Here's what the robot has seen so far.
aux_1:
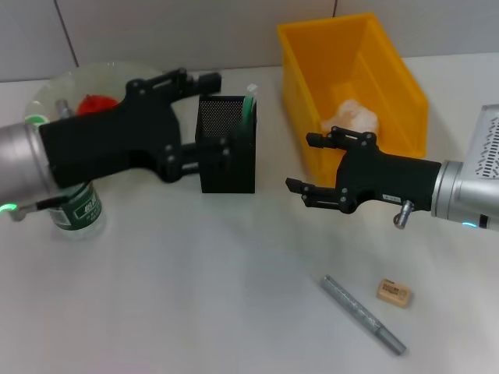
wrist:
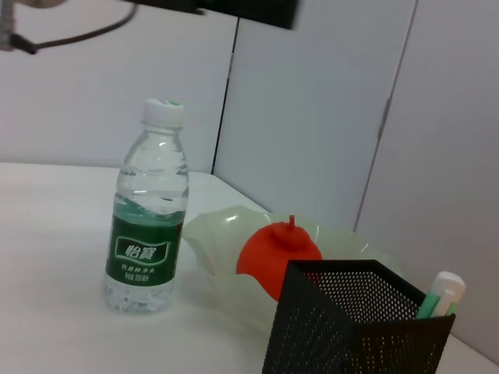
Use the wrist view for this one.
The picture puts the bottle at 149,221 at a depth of 0.378 m.
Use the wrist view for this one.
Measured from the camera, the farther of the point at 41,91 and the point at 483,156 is the point at 41,91.
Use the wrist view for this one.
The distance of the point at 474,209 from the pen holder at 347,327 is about 0.286 m.
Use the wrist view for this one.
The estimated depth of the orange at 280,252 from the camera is 0.459 m.
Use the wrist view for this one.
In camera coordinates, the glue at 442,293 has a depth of 0.260 m.
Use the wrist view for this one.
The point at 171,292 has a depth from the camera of 0.451 m.
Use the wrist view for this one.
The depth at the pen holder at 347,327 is 0.237 m.
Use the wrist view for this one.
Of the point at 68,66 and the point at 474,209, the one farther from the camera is the point at 68,66.
